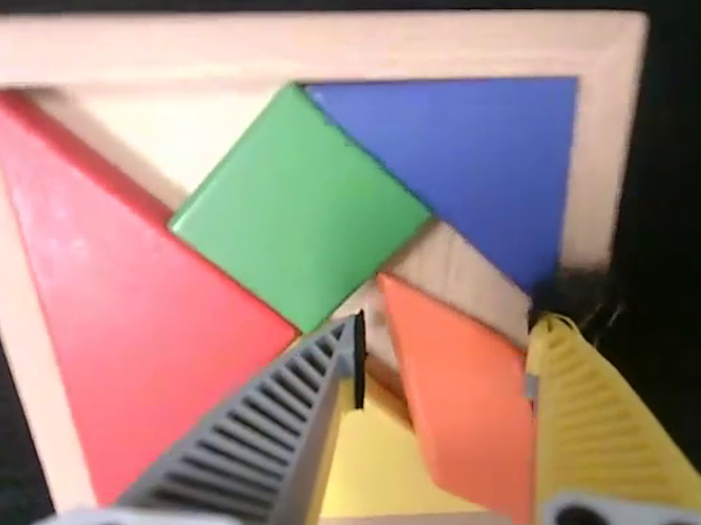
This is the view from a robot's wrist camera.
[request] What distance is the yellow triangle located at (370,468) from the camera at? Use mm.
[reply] 139 mm.
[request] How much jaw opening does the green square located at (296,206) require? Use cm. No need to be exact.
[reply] 4 cm.
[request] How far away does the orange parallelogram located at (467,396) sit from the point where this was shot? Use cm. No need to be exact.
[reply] 13 cm.
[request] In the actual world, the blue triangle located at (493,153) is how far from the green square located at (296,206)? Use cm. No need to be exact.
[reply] 4 cm.
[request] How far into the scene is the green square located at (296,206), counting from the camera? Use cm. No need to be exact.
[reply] 11 cm.
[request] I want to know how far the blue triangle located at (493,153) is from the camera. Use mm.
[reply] 111 mm.
